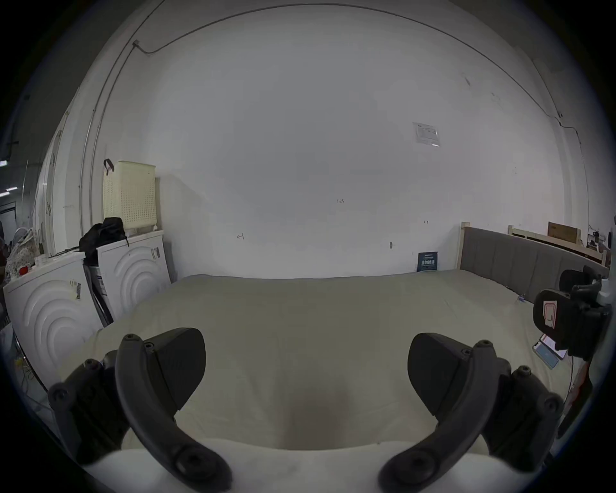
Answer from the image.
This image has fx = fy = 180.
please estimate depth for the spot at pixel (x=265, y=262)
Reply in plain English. Somewhere near 116.1 cm.
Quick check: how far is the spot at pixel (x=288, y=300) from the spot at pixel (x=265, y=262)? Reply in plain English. About 42.2 cm.
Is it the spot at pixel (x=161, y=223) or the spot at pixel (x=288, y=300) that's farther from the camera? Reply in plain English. the spot at pixel (x=161, y=223)
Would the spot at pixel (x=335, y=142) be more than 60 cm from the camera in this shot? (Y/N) Y
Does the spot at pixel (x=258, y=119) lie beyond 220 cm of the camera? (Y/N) N
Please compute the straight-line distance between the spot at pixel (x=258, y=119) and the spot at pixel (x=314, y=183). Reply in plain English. About 57.8 cm, straight-line.
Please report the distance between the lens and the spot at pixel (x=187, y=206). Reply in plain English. Estimated at 109.7 cm.
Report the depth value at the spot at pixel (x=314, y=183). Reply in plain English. About 105.5 cm from the camera.
